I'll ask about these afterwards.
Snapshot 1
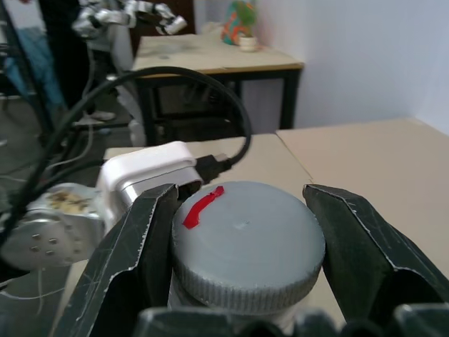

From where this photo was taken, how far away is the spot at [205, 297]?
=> Approximately 72 millimeters.
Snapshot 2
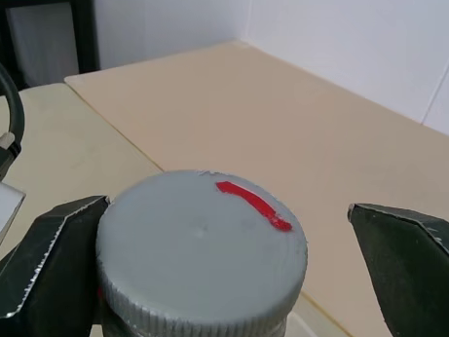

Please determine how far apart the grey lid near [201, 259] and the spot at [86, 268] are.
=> Approximately 22 millimeters.
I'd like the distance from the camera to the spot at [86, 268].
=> Approximately 71 millimeters.
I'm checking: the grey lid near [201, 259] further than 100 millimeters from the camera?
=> No.
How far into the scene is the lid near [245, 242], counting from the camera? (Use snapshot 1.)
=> Approximately 79 millimeters.
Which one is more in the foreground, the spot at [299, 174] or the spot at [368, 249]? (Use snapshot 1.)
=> The spot at [368, 249].
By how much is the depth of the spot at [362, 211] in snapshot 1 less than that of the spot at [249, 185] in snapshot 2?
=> 20 millimeters.
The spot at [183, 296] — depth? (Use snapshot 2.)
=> Approximately 68 millimeters.
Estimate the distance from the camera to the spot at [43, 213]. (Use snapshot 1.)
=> Approximately 211 millimeters.
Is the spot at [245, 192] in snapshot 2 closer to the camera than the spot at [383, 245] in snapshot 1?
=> No.
